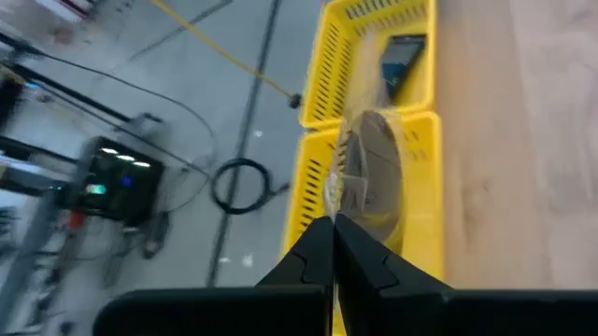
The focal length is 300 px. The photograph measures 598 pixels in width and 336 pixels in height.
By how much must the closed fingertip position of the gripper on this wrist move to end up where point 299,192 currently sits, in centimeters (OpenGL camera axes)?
(-1.2, 0.2, -14.5)

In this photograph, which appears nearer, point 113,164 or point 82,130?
point 113,164

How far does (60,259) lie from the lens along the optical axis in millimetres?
2325

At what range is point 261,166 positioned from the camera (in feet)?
5.174

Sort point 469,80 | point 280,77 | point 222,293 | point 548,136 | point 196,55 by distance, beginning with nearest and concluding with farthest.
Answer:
point 222,293 < point 548,136 < point 469,80 < point 280,77 < point 196,55

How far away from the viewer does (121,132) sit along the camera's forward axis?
2.766m

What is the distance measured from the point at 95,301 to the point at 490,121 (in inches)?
104.94

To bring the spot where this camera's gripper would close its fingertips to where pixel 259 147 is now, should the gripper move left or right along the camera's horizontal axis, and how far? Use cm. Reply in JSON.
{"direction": "left", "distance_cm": 24.2}

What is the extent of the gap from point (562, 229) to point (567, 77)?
0.110 m

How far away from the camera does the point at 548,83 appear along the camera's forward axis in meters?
0.221

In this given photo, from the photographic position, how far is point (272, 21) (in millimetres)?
2065

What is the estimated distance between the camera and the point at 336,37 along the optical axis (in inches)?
12.87

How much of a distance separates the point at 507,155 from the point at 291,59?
1.697 m

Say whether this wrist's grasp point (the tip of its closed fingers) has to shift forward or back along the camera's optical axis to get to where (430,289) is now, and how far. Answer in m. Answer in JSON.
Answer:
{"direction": "back", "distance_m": 0.052}

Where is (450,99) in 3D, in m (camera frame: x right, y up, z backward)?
(0.129, 0.063, -0.261)

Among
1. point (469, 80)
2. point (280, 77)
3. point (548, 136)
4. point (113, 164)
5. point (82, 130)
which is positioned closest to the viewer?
point (548, 136)

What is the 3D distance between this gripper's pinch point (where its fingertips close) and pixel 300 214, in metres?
0.143

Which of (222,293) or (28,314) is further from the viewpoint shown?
(28,314)

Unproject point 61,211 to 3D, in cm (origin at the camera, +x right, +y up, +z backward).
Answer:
(-163.8, -26.7, -204.3)

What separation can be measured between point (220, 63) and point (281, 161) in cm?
120.5

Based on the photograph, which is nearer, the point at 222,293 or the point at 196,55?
the point at 222,293

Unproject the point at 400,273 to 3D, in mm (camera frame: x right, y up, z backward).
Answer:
(21, -22, -65)

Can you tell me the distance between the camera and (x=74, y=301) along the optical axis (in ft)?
7.534

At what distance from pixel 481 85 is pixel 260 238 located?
1.286 m

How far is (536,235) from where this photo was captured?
0.196m

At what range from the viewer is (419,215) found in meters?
0.227

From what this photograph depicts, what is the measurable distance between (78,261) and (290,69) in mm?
2340
